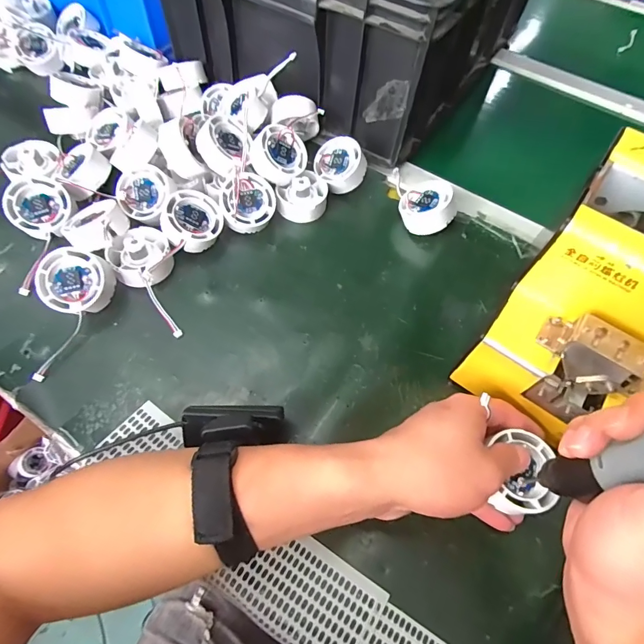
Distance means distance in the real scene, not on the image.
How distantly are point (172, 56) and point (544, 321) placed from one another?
1.808 ft

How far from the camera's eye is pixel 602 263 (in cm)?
24.3

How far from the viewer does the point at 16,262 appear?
0.390 m

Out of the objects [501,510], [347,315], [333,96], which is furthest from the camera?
[333,96]

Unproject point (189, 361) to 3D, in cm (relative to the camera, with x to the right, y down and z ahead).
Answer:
(-11.3, 3.3, 33.9)

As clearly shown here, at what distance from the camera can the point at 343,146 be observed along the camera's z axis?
0.433 metres

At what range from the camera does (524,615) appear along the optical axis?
0.264 m

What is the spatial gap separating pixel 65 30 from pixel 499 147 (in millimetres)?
647

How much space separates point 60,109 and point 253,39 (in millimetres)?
234

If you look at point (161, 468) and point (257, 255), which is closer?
point (161, 468)

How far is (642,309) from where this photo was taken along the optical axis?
0.818 ft

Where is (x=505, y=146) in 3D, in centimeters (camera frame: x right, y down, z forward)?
(30.1, -28.8, 65.6)

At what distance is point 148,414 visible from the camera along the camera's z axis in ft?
1.029

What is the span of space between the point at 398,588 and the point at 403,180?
39.6cm

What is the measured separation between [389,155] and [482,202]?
118 mm

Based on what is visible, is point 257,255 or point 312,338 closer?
point 312,338

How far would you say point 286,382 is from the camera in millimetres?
331

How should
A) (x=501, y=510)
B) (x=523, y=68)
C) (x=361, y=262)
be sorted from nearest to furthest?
1. (x=501, y=510)
2. (x=361, y=262)
3. (x=523, y=68)

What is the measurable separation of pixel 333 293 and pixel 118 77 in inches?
15.96

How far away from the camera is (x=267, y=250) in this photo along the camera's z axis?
410mm

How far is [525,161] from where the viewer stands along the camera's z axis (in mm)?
657

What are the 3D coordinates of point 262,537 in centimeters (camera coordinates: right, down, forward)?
(-3.4, 12.2, 22.7)

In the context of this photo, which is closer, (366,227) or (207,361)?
(207,361)
